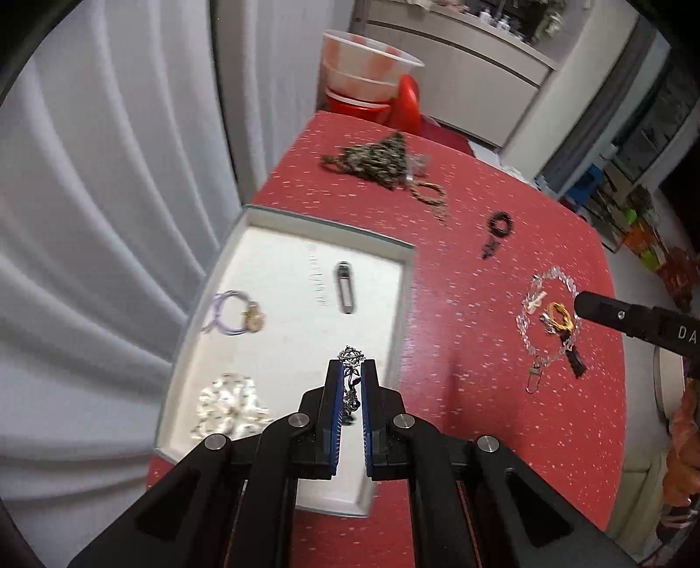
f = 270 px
### Please tell me the depth of the spot at 208,240 as seen from the camera.
(A) 243 millimeters
(B) 504 millimeters
B

### Need depth of the spot at 453,340 from the camera.
(A) 138 millimeters
(B) 64 millimeters
(C) 299 millimeters
(D) 650 millimeters
C

### Tell me the distance between the camera and the spot at 153,389.
(A) 498 millimeters
(B) 1033 millimeters
(C) 2143 millimeters
A

### Of the spot at 164,405 and the spot at 122,337, which one is farther from the camera?
(A) the spot at 164,405
(B) the spot at 122,337
B

